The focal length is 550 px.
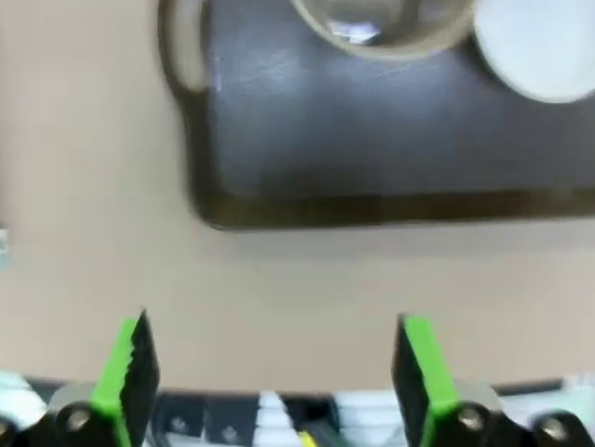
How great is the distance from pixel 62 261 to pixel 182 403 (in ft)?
0.891

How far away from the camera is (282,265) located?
426 mm

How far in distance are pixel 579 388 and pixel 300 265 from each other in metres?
0.447

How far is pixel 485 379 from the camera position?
0.455 m

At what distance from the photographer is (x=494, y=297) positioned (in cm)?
43.2

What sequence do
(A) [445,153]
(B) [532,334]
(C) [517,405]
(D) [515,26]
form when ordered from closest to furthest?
1. (D) [515,26]
2. (A) [445,153]
3. (B) [532,334]
4. (C) [517,405]

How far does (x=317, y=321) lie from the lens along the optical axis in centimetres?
44.0

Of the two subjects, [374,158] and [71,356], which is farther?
[71,356]

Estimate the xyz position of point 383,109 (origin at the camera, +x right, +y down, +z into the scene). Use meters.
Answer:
(0.062, -0.080, 0.384)

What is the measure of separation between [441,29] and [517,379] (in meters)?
0.345

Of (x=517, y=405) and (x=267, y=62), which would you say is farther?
(x=517, y=405)

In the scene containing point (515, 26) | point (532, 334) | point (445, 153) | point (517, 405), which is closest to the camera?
point (515, 26)

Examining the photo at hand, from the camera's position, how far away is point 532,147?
390mm

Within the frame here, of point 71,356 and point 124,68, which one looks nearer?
point 124,68

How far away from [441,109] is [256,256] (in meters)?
0.177

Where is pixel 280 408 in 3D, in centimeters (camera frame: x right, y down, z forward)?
(-1.8, 22.1, 63.6)

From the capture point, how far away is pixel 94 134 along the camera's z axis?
39.8cm

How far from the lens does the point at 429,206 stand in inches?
15.62

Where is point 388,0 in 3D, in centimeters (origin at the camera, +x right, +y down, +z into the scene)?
(6.5, -15.4, 36.0)

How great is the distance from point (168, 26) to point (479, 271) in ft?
0.993

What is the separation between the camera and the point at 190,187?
38.6 cm

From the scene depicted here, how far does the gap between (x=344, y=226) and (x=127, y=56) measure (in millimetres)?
202

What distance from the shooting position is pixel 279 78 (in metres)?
0.379
